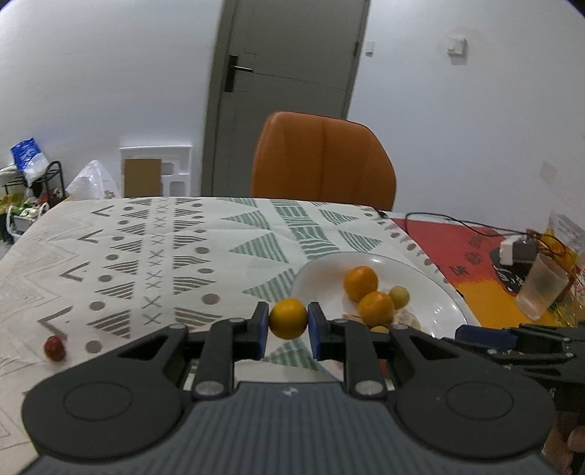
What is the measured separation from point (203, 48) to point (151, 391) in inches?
65.26

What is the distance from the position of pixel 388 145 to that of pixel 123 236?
1.293 m

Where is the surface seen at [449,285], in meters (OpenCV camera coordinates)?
(0.230, 0.061, 0.341)

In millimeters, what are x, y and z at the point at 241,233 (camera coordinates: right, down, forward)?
(-70, -16, 393)

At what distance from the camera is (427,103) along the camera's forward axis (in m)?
0.962

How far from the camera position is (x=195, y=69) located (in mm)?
1236

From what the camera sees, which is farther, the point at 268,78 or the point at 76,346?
the point at 268,78

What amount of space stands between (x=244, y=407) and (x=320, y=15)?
184.4 cm

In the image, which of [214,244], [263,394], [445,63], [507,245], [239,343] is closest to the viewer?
[263,394]

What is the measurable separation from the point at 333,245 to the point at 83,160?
1707 mm

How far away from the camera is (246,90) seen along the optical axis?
138.7 cm

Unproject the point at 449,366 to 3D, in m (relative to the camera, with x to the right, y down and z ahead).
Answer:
(0.045, 0.034, 0.061)

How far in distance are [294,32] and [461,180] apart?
1243mm

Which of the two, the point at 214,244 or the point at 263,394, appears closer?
the point at 263,394

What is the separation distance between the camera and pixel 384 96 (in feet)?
4.096

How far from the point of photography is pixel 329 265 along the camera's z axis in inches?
12.28

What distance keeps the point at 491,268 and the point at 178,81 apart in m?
1.643

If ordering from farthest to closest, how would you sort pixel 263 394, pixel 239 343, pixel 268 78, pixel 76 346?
1. pixel 268 78
2. pixel 76 346
3. pixel 239 343
4. pixel 263 394

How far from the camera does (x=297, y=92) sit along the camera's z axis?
4.823 ft

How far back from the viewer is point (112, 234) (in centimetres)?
33.6

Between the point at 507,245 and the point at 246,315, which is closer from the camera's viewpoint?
the point at 246,315

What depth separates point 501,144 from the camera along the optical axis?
0.662 meters

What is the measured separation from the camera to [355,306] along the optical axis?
0.301m
